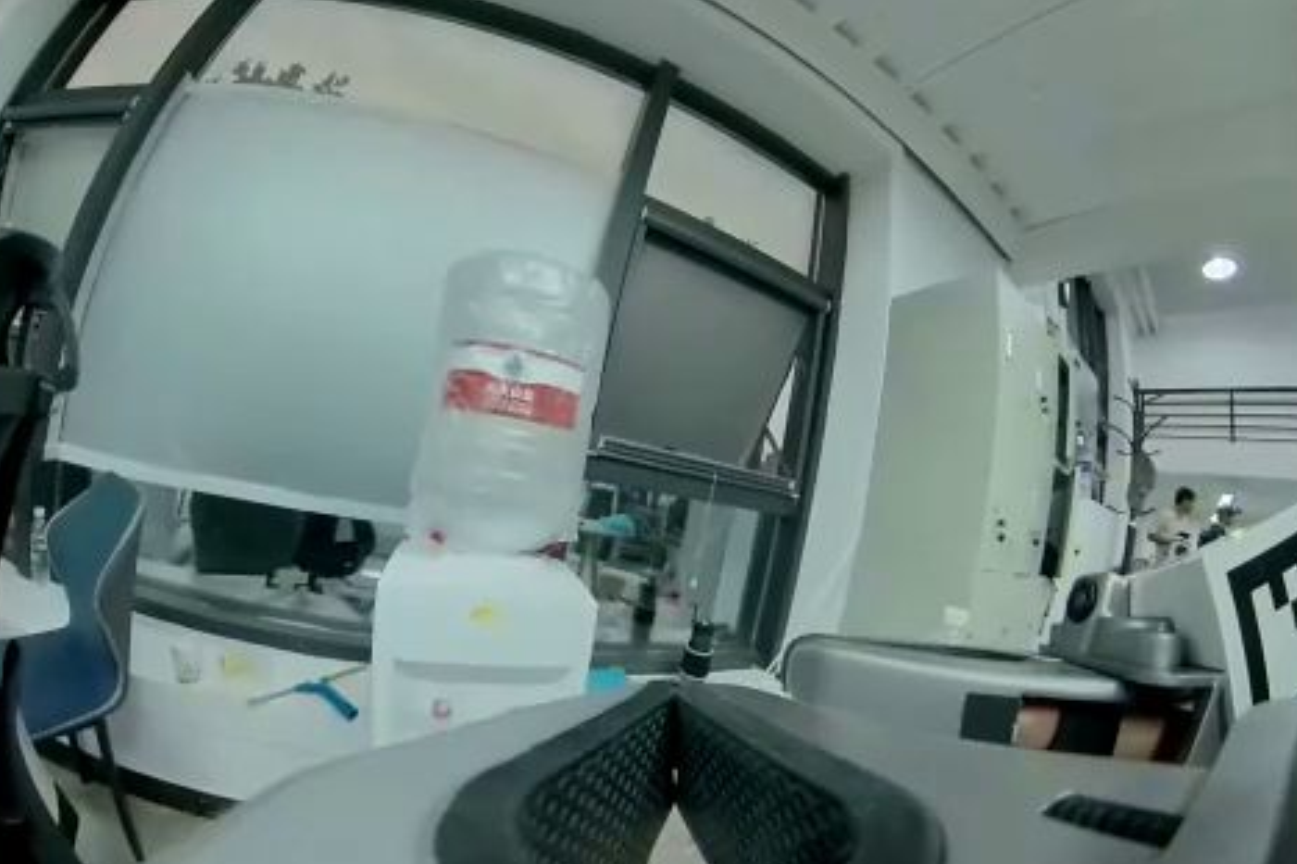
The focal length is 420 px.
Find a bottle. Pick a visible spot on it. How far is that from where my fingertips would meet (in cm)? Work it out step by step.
Where the fingertips would meet: at (695, 668), depth: about 11.0 cm
Bottle: at (523, 323), depth: about 54.5 cm
Ahead = object depth - fingertip depth = 54.5 - 11.0 = 43.5 cm
Right of the fingertips: about -20.5 cm
Down from the fingertips: about -26.5 cm
Distance = sqrt(ahead^2 + right^2 + down^2) = sqrt(43.5^2 + (-20.5)^2 + (-26.5)^2) = 54.9 cm
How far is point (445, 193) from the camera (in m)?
1.037
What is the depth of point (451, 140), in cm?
102.3
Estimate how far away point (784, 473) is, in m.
1.628
